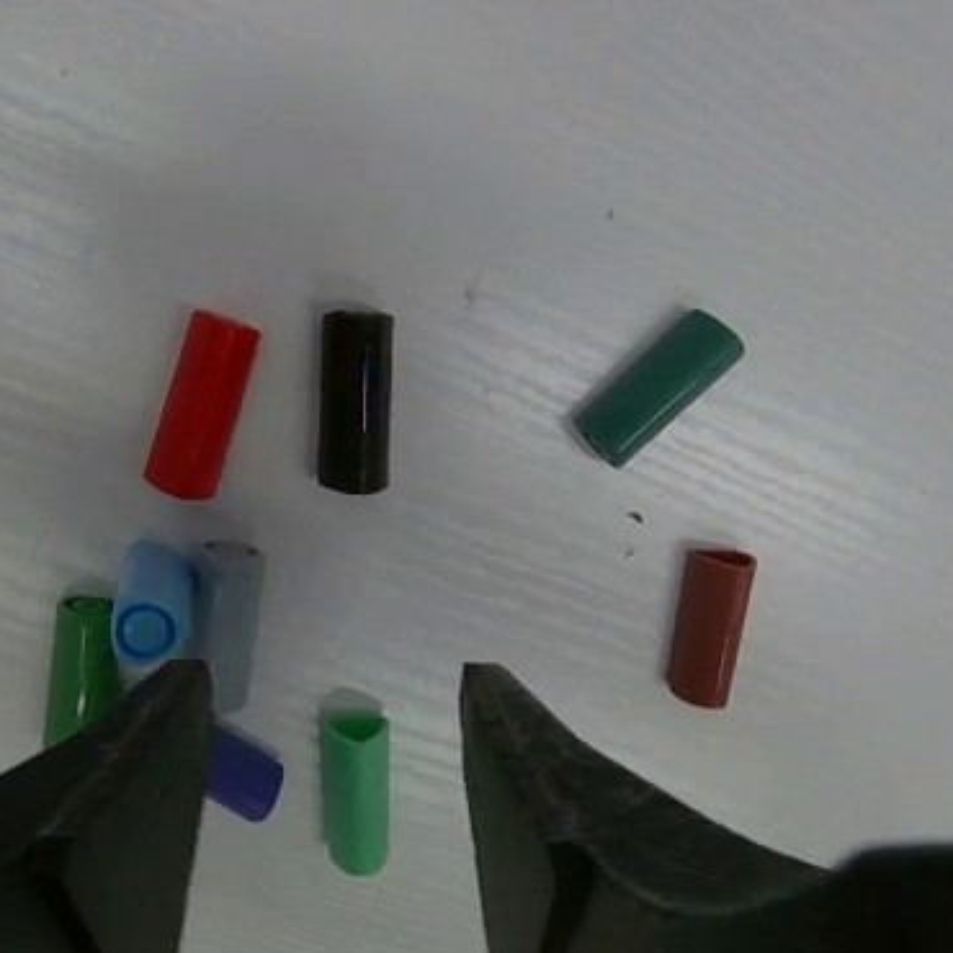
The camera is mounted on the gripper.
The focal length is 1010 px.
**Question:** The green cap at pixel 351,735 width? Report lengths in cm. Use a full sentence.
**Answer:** A grasp on the green cap at pixel 351,735 requires a jaw opening of about 1.2 centimeters.

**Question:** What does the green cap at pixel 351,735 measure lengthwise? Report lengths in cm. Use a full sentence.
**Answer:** The span of the green cap at pixel 351,735 along its longest direction is 3.2 centimeters.

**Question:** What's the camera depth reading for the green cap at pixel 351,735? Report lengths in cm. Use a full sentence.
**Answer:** The z-distance from the camera to the green cap at pixel 351,735 is 19.2 centimeters.

